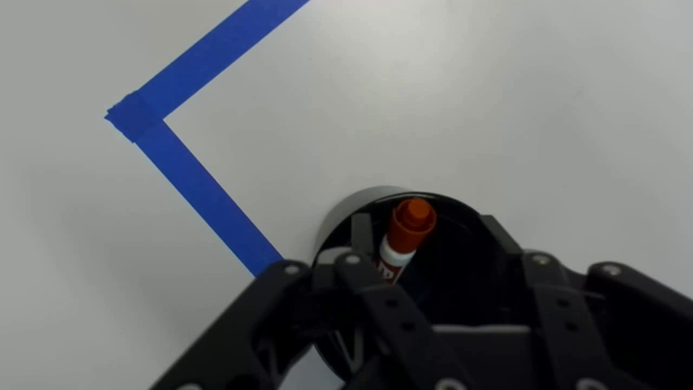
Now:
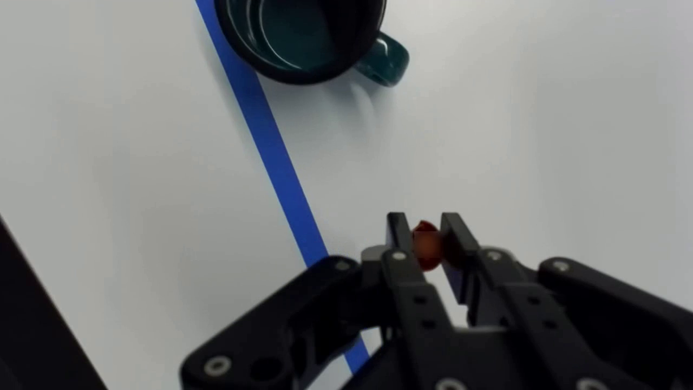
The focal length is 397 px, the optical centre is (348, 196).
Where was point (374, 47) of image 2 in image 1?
hidden
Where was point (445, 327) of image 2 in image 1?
on the gripper
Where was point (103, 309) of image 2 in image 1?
out of view
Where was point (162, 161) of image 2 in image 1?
out of view
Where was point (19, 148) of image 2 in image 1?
out of view
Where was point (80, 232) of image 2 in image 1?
out of view
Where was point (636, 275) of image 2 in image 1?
out of view
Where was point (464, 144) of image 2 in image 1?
hidden
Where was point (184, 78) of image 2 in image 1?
hidden
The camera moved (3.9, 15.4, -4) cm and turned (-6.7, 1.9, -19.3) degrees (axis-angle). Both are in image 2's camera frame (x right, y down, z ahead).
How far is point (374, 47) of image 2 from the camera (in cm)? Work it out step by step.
Same point in image 1: hidden, so can't triangulate
Estimated depth ≈ 26.2 cm
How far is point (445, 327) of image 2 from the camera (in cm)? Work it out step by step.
Same point in image 1: it moves with the camera, so can't triangulate
Estimated depth ≈ 8.8 cm
